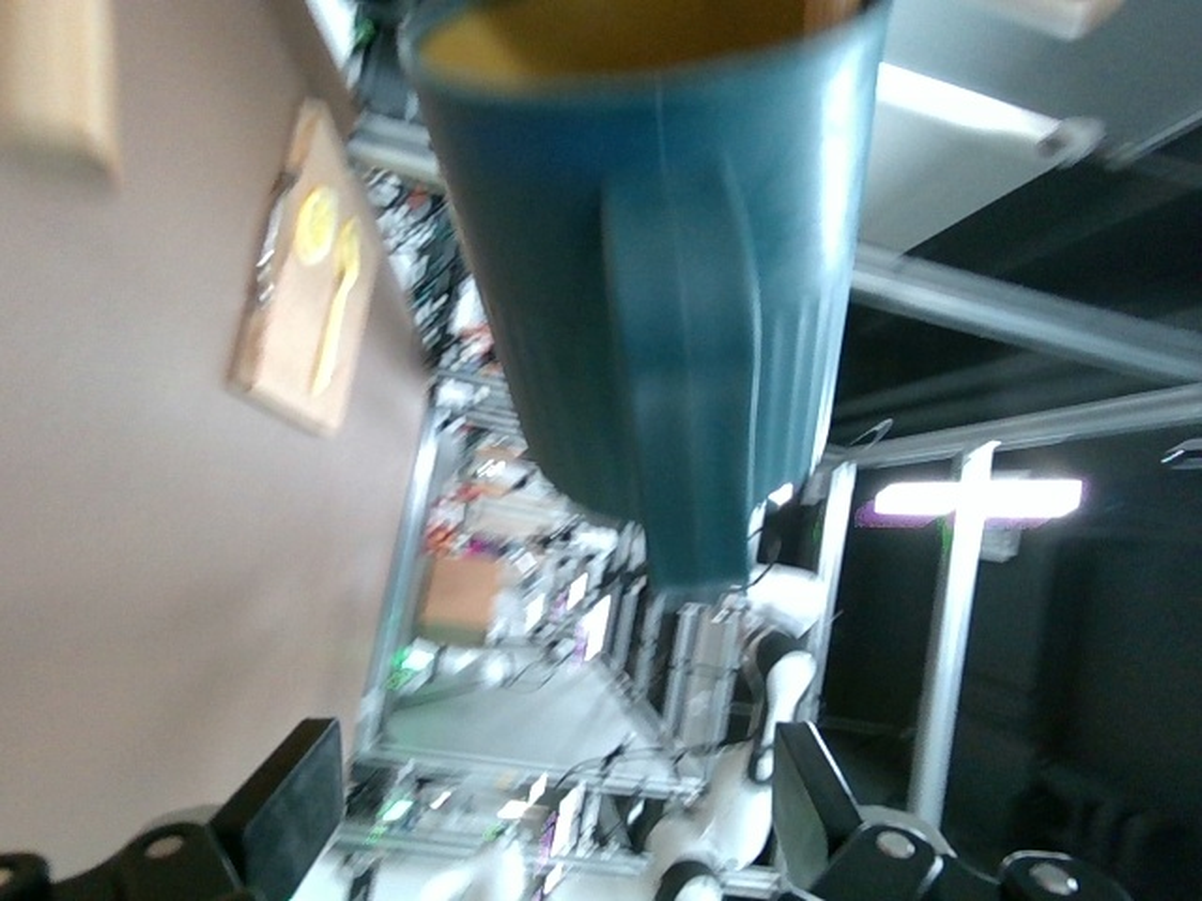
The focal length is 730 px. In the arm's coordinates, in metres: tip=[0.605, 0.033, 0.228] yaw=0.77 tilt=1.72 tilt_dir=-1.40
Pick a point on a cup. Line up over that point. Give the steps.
Cup: at (652, 158)
Spot straight below the gripper: left of the image
Error right in the image ≈ 0.116 m
Error up in the image ≈ -0.037 m
Image right, in the arm's axes = (cos(yaw), sin(yaw)) = (cos(0.77), sin(0.77)) = (0.718, 0.696)
Image up, in the arm's axes = (-sin(yaw), cos(yaw)) = (-0.696, 0.718)
Move = error right × image right + error up × image up = 0.116 × (0.718, 0.696) + (-0.037) × (-0.696, 0.718) = (0.109, 0.054) m
Goal = tip + move = (0.605, 0.033) + (0.109, 0.054) = (0.714, 0.087) m
Length of the move = √(0.109² + 0.054²) = 0.122 m
Lined up to begin with (within 0.02 m)? 0.122 ≥ 0.02, so no
